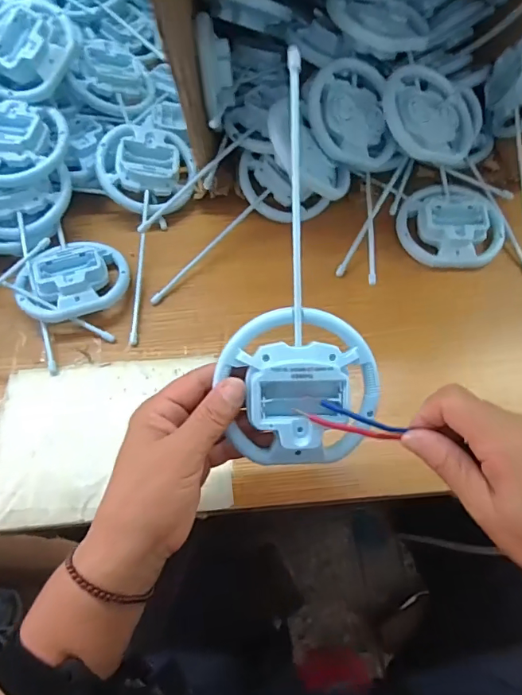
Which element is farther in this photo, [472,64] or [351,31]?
[472,64]

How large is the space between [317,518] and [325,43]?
0.877 m

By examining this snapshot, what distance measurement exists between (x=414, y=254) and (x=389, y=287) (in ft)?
0.132

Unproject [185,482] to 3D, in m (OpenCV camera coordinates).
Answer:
(-0.042, 0.076, 0.261)

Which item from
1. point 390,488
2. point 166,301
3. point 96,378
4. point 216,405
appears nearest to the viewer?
point 216,405

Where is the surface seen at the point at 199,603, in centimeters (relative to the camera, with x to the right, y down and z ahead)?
(-6.9, 28.7, 52.0)

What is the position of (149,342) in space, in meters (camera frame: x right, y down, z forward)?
(-0.103, -0.005, 0.432)

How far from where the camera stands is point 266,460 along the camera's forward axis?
29.4 centimetres

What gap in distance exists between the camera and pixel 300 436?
0.932 feet

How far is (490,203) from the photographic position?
18.89 inches

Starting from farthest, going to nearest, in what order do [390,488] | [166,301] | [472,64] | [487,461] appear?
1. [472,64]
2. [166,301]
3. [390,488]
4. [487,461]

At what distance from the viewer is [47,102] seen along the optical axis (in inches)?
18.78

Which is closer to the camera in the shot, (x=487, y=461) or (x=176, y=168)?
(x=487, y=461)

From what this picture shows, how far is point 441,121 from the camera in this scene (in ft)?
1.495

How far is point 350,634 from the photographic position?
932 mm

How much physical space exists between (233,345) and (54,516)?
0.204 meters

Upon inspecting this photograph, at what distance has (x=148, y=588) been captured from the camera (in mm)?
272

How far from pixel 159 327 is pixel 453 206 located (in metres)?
0.317

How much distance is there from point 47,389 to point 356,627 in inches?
33.10

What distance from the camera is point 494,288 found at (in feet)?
1.602

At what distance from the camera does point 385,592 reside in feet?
3.235

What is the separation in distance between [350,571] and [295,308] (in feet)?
2.926

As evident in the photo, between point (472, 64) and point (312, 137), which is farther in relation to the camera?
point (472, 64)
